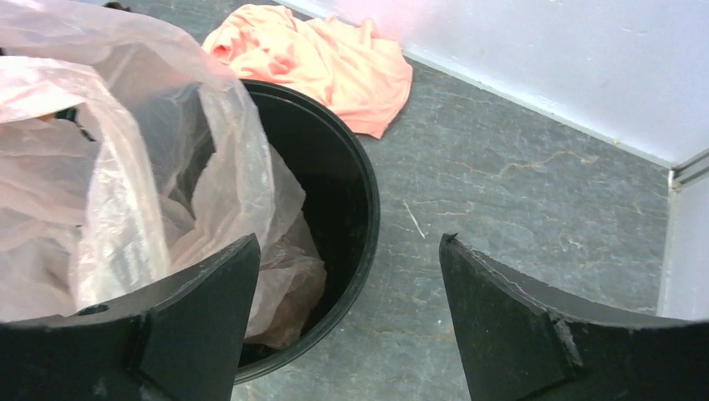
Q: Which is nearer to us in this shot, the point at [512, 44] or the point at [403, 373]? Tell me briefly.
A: It looks like the point at [403, 373] is nearer.
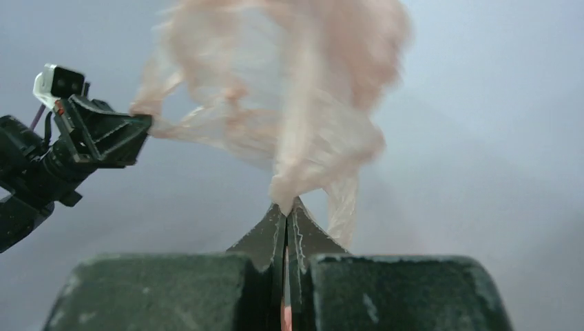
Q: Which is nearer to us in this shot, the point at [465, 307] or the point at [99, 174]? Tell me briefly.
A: It looks like the point at [465, 307] is nearer.
